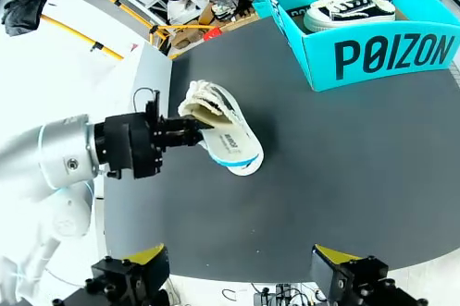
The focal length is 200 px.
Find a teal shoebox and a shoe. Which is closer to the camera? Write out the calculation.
Teal shoebox: at (364, 58), depth ≈ 23.4 cm
Shoe: at (232, 145), depth ≈ 30.9 cm
Compare the depths: 23.4 < 30.9
Answer: teal shoebox
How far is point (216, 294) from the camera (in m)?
1.227
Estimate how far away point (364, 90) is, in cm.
29.8
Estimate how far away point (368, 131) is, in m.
0.291
